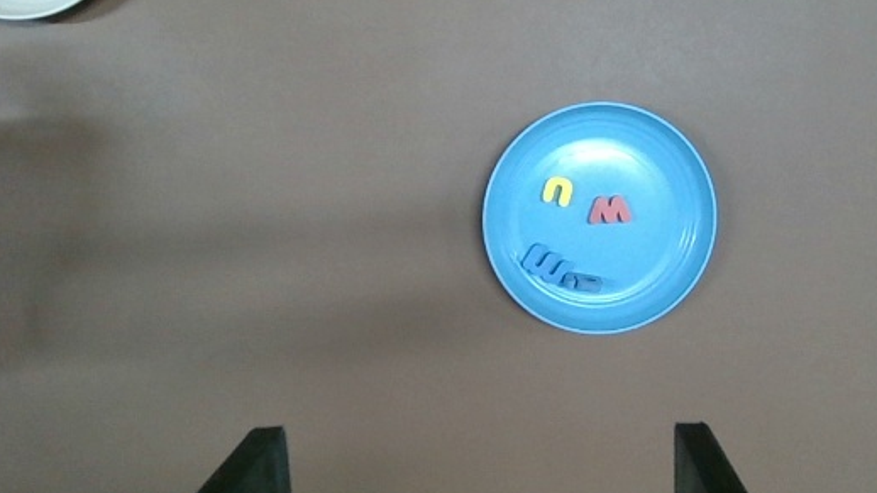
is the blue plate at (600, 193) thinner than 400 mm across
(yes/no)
Yes.

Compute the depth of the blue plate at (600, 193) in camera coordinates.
22.4 in.

